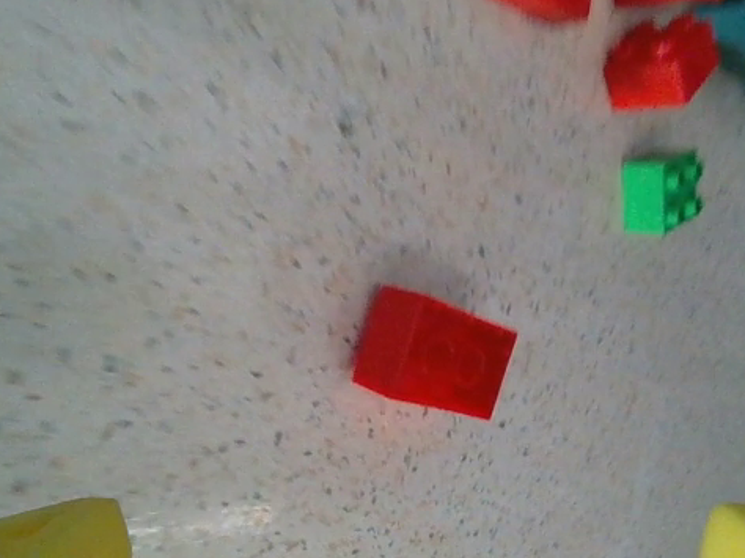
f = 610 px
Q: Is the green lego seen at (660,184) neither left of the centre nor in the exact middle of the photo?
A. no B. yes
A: B
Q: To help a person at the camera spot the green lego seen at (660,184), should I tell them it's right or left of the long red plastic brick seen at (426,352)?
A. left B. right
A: B
